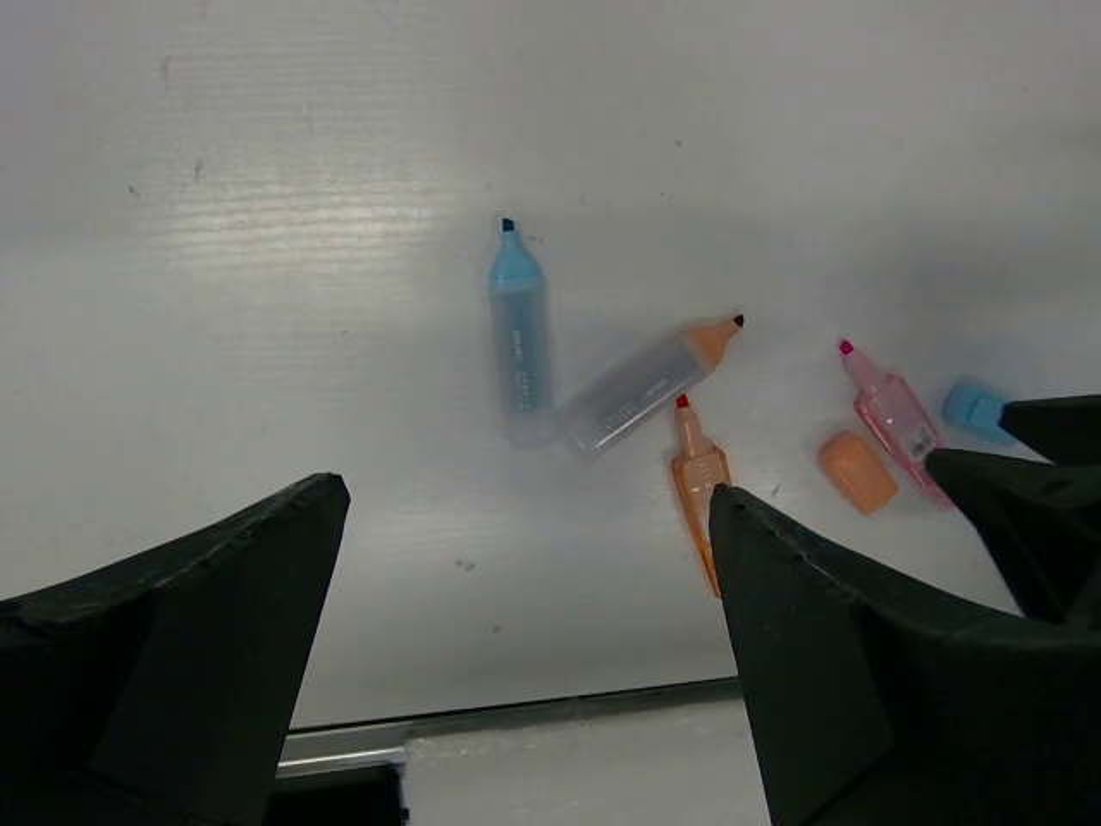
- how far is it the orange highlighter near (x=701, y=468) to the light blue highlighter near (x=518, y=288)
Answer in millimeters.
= 124
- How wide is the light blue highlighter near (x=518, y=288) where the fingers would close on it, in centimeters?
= 2.5
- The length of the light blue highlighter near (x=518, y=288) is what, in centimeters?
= 10.4
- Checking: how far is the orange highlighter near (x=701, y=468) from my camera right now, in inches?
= 13.0
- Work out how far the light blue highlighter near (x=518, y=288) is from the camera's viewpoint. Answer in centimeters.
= 29.8
